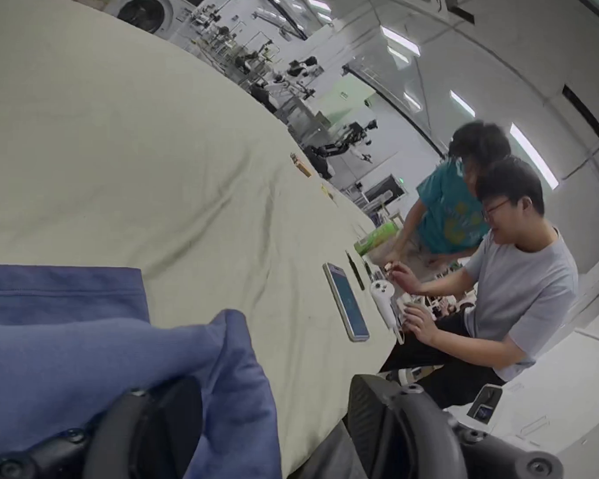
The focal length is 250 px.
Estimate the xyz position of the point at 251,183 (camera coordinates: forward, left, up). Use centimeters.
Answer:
(42.3, 8.2, 9.9)

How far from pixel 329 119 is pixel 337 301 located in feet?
17.862

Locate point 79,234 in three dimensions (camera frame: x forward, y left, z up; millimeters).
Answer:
(132, 156, 8)

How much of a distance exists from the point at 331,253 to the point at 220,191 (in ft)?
0.996

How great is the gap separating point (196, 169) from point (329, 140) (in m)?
5.092

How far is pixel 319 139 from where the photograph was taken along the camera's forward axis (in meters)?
5.205

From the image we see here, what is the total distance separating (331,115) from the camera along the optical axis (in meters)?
5.083

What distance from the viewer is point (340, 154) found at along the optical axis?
473.8cm

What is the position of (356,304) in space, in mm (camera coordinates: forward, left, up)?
(475, -115, -126)

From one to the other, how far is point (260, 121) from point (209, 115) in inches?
15.80

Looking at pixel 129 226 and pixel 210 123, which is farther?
pixel 210 123

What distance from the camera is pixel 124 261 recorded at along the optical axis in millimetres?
155

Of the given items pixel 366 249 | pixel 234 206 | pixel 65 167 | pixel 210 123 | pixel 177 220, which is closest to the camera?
pixel 65 167

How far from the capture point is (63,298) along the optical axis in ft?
0.324

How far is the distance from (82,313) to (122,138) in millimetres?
209

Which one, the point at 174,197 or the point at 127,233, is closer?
the point at 127,233

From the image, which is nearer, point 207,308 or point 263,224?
point 207,308

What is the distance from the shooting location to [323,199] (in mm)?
832

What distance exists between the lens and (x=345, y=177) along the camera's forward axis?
496.6 centimetres

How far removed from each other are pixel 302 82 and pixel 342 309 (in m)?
5.260

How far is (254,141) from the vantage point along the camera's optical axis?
0.611m

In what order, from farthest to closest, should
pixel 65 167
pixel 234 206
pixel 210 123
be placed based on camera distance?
pixel 210 123 > pixel 234 206 > pixel 65 167

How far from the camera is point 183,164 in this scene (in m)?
0.292
